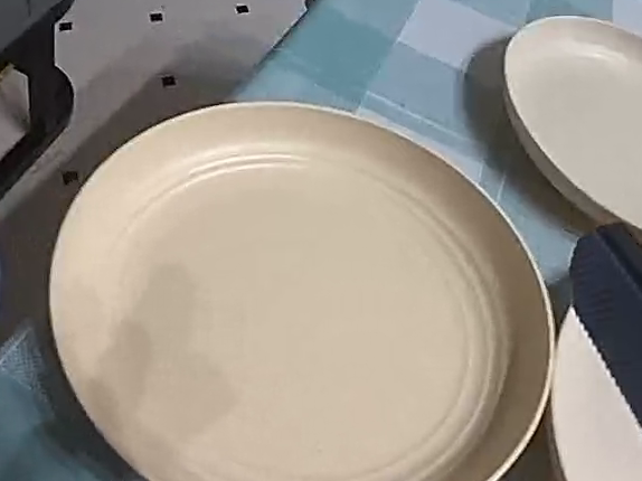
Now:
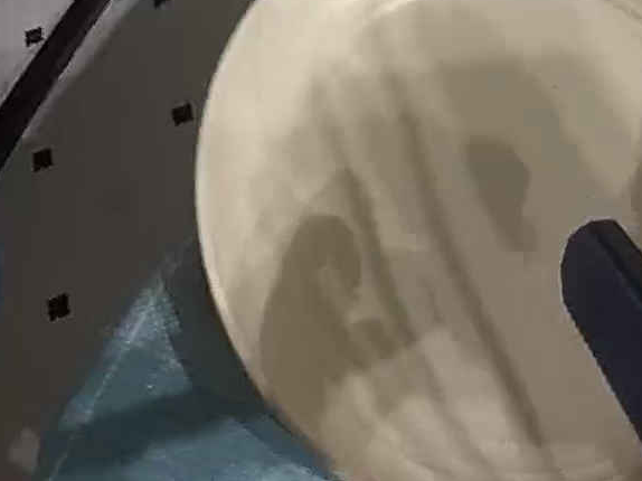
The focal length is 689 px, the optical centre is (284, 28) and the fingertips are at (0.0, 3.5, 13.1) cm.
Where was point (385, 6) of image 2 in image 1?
[202, 175]
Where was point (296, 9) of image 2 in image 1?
[131, 170]
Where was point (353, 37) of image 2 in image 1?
[181, 192]
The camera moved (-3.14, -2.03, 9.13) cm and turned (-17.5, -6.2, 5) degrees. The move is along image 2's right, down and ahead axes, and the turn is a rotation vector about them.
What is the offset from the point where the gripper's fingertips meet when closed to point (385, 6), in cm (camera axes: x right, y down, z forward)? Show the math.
Same point in image 1: (202, 175)
Lens distortion: small
Without the rotation = (202, 175) rotated by (17.5, 6.2, -5) degrees = (282, -35)
Disparity in x = 282 − 385 = -103 px
Pixels from centre = 282 − 284 = -2 px
Depth = (focal length × move right − pixels from centre × move ahead) ÷ disparity = (689 × (-3.14) − (-2) × 9.13) ÷ (-103) = (-2163.46 − (-18.26)) ÷ (-103) = -2145.2 ÷ (-103) = 20.8 cm
Right of the camera = (x − centre x) × depth ÷ focal length = (385 − 284) × 20.8 ÷ 689 = 3.0 cm
Down from the camera = (y − centre y) × depth ÷ focal length = (6 − 28) × 20.8 ÷ 689 = -0.7 cm
From the fingertips = (right, down, depth) − fingertips = (3.0, -0.7, 20.8) − (0.0, 3.5, 13.1) = (3.0, -4.2, 7.7) cm
Between the fingers? no
